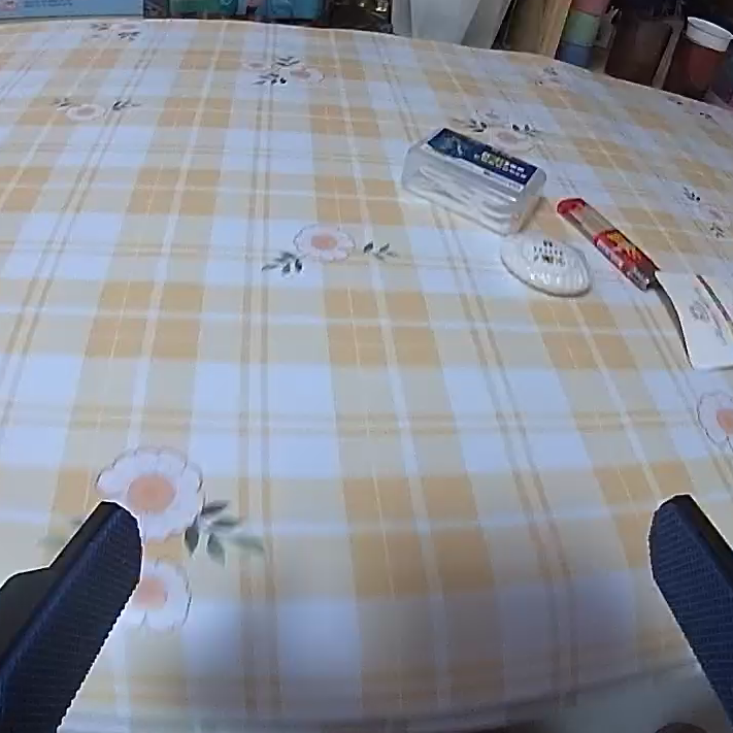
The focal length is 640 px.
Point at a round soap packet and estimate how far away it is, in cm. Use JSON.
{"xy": [552, 266], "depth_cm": 32.7}
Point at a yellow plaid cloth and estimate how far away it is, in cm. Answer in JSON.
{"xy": [2, 280], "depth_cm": 26.4}
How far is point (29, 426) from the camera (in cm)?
21.3
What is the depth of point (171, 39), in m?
0.511
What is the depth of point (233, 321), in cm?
27.5
